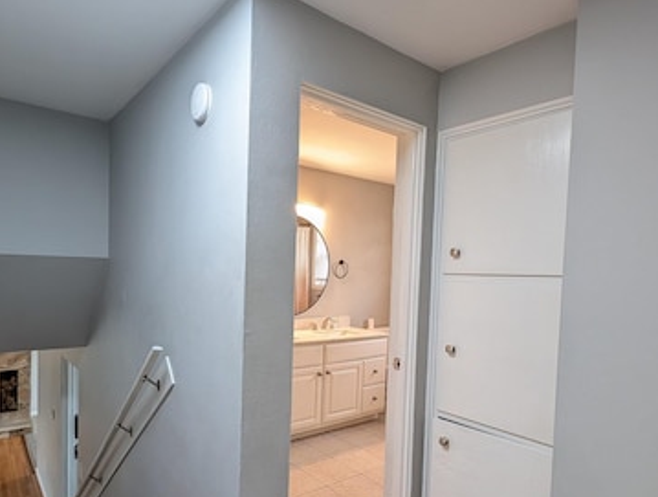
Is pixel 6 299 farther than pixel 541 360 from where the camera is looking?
Yes

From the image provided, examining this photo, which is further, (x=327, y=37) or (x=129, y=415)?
(x=129, y=415)

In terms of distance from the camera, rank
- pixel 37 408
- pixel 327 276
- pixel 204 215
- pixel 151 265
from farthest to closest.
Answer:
pixel 37 408
pixel 327 276
pixel 151 265
pixel 204 215

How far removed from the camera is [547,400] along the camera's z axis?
5.36ft

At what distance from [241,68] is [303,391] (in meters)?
2.63

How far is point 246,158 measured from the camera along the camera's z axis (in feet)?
4.71

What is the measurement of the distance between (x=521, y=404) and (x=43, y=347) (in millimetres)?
3418

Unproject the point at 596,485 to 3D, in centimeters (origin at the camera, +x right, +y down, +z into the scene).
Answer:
(83, 75, 133)

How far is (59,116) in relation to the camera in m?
2.69

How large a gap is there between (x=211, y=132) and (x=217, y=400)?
3.29 ft

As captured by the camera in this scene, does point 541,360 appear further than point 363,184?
No

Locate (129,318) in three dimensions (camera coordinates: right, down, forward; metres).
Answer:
(-1.20, 0.43, 2.46)

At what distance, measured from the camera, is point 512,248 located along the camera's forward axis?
179cm

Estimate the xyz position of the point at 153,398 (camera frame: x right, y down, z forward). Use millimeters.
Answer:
(-905, 778, 2081)

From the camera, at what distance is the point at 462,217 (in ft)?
6.46

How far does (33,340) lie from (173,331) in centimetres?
204

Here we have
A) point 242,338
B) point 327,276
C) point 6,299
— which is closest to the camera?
point 242,338

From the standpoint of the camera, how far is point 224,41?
1620 millimetres

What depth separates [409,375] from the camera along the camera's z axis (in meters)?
1.99

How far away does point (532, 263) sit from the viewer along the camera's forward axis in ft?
5.68

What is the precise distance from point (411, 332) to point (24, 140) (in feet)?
8.21

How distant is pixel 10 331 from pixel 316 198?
107 inches

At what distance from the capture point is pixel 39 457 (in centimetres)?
520
